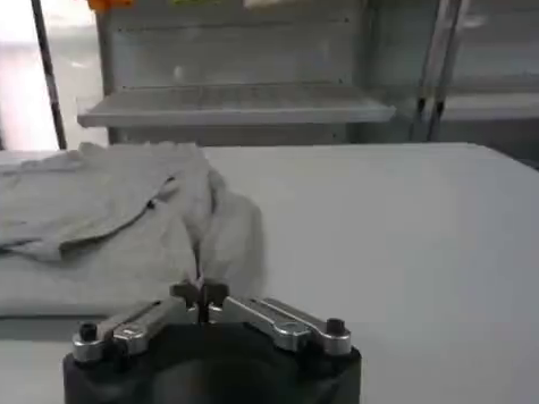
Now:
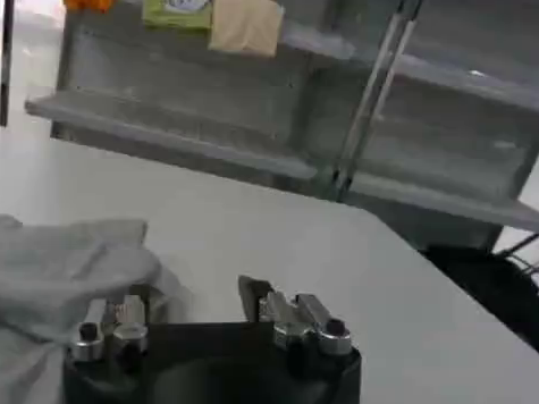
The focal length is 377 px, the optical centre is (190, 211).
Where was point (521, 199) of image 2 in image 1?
out of view
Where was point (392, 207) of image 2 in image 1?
[501, 125]
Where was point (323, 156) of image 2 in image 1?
[402, 87]
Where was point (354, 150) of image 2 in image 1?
[440, 72]
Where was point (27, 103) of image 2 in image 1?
[79, 117]
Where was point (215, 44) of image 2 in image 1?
[251, 0]
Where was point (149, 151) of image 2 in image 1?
[208, 132]
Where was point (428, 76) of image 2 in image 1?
out of view
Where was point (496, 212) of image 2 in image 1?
out of view
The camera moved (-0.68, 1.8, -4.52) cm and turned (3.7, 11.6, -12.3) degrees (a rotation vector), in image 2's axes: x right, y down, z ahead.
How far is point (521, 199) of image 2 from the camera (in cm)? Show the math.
Same point in image 1: out of view, so can't triangulate
Estimated depth ≈ 158.3 cm
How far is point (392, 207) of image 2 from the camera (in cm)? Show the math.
Same point in image 1: (501, 125)
Lens distortion: small
Corrected for the turn = (501, 125) rotated by (-3.7, -11.6, 12.3) degrees = (395, 211)
Disparity in y = 211 - 207 = 4 px, too small to triangulate
Estimated depth ≈ 153.2 cm
